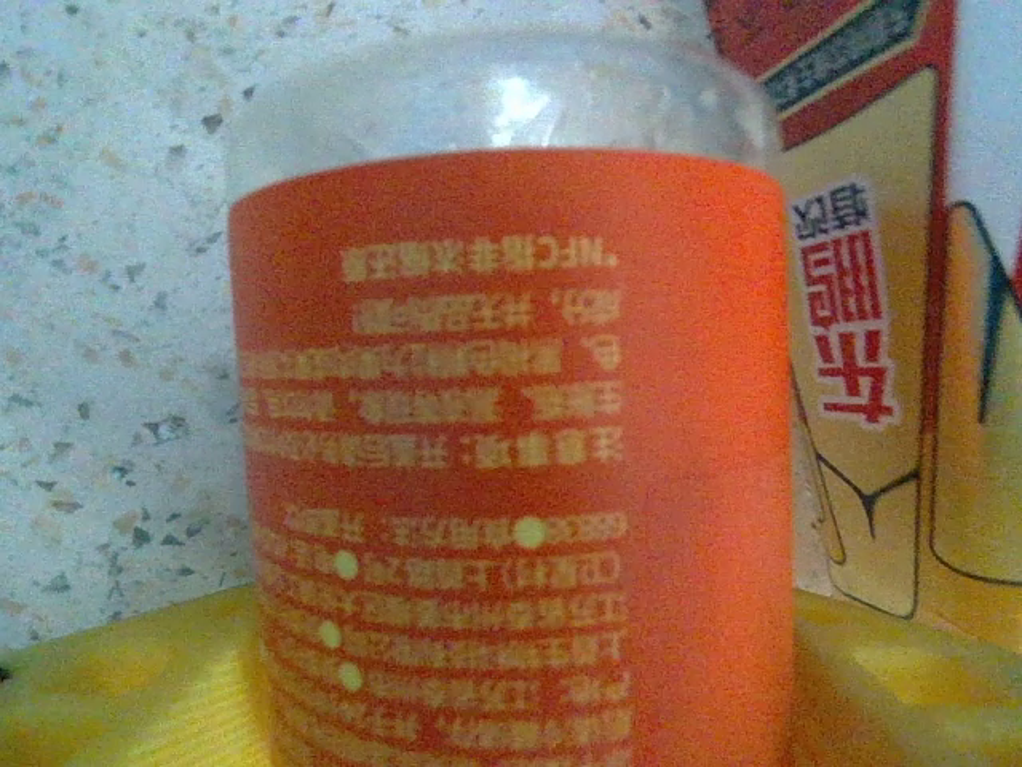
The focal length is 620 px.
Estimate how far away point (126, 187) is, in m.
0.089
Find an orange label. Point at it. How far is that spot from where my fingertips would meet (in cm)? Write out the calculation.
Where the fingertips would meet: at (519, 611), depth ≈ 9.3 cm
Orange label: at (516, 355), depth ≈ 4.9 cm
Forward = object depth − fingertip depth = 4.9 − 9.3 = -4.4 cm
Right of the fingertips ≈ -0.1 cm
Down from the fingertips ≈ -3.6 cm
Total distance = √(forward² + right² + down²) = √((-4.4)² + (-0.1)² + (-3.6)²) = 5.7 cm
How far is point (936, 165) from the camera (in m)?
0.071
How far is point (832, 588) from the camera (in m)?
0.107
